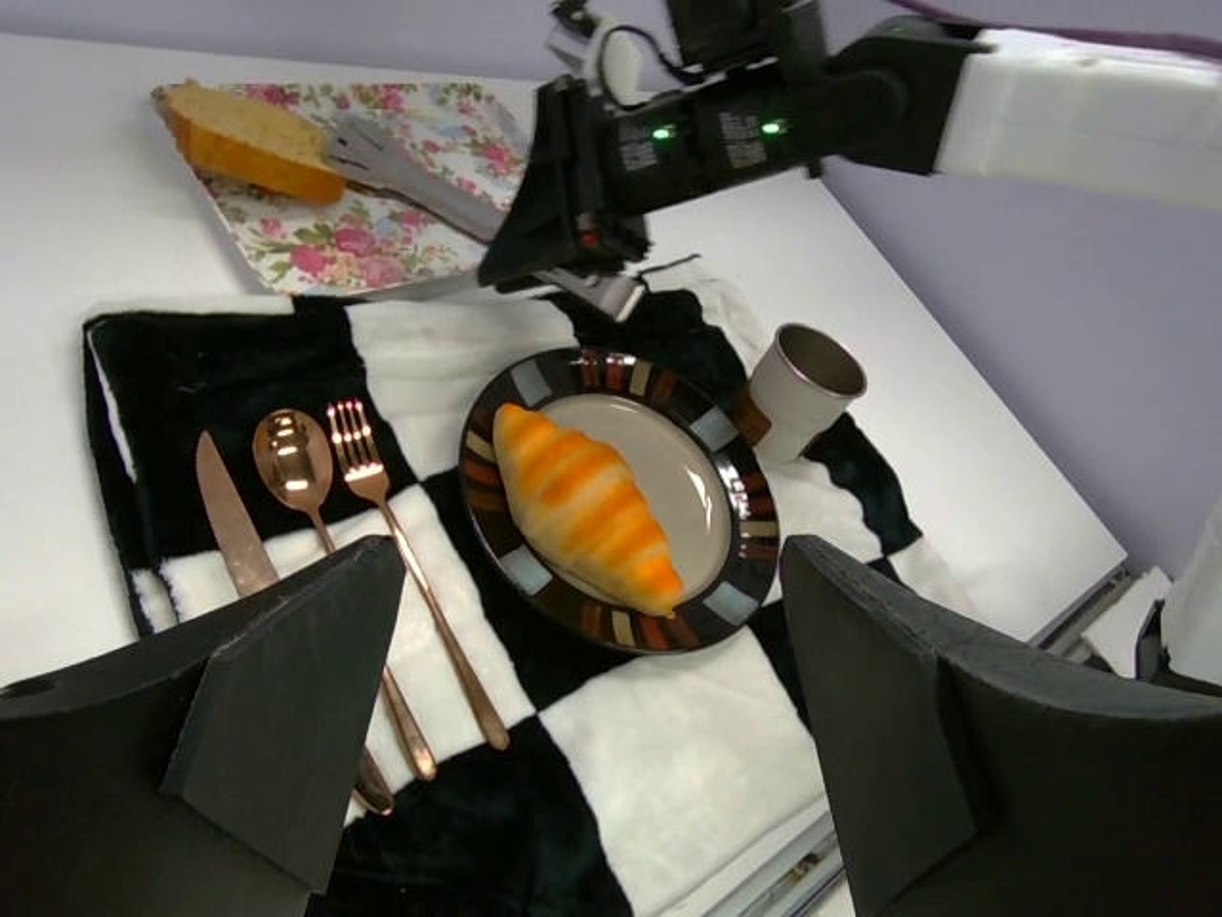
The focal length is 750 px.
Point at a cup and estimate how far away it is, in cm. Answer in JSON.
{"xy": [808, 381], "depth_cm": 51.4}
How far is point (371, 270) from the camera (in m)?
0.524
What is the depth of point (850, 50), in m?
0.346
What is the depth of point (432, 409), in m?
0.467
